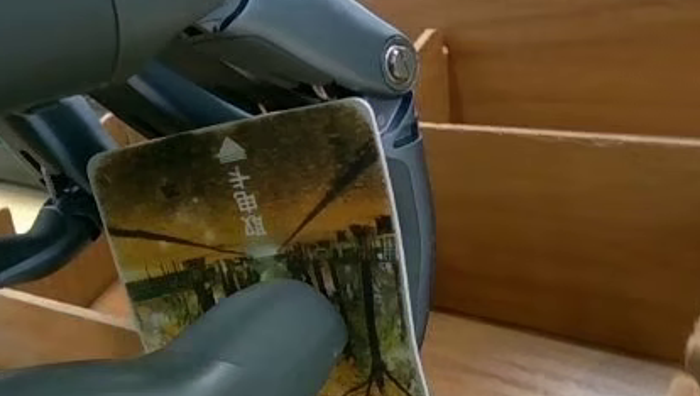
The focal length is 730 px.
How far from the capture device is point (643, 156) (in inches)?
5.97

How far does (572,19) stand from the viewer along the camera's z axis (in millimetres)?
191

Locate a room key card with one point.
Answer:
[377,383]

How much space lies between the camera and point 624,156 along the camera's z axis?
0.504ft

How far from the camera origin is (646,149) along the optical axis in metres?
0.151

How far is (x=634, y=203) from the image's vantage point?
0.517 ft
